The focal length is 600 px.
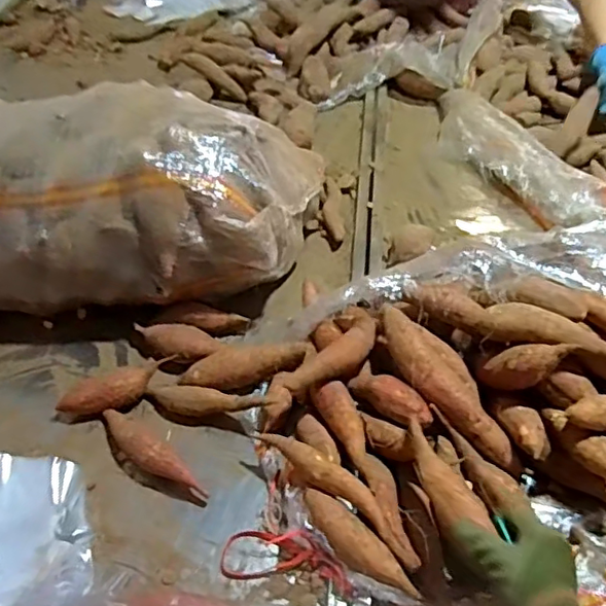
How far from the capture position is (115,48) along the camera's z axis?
1552 millimetres

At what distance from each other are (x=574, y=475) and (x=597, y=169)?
648 millimetres

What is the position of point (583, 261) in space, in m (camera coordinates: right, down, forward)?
(0.347, -0.048, 0.729)

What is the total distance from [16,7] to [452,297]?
5.041 feet

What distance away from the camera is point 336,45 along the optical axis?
1.424m

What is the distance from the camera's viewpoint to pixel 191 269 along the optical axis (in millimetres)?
821

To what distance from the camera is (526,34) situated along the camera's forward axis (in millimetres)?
1450

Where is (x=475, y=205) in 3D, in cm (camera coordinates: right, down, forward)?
(31.0, -16.8, 108.5)

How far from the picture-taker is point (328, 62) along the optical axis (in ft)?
4.486

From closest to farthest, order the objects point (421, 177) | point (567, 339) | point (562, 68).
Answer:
point (567, 339)
point (421, 177)
point (562, 68)

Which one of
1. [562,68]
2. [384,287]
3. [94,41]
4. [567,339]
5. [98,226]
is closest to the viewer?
[567,339]

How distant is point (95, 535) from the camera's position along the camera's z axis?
26.12 inches

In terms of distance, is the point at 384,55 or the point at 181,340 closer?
the point at 181,340

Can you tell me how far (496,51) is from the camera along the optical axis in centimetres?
127.5

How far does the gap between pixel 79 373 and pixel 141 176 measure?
28.5 centimetres

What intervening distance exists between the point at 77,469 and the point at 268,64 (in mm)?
1048

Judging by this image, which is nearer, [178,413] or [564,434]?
[564,434]

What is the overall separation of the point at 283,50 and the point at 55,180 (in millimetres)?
787

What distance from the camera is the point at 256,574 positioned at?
61.7 centimetres

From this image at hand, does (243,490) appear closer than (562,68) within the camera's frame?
Yes

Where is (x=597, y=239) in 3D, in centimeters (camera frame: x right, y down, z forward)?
(37.0, -7.7, 74.5)

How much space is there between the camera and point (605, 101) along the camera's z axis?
1.085 metres

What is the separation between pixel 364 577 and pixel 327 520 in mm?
69
